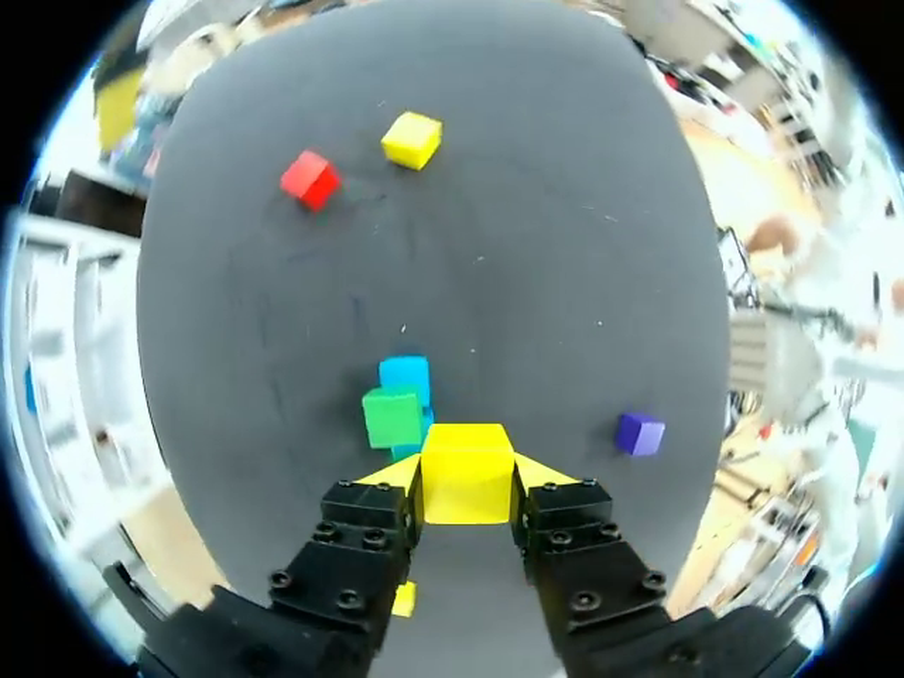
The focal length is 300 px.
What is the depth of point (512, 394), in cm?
22.2
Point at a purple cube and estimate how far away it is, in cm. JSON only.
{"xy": [639, 437], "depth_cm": 20.4}
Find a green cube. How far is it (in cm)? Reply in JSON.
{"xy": [390, 408], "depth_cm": 15.5}
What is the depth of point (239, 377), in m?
0.20
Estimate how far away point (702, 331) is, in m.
0.24
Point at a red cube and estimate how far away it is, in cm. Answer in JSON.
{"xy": [312, 180], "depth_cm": 17.0}
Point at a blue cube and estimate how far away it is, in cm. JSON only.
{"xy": [400, 370], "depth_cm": 18.5}
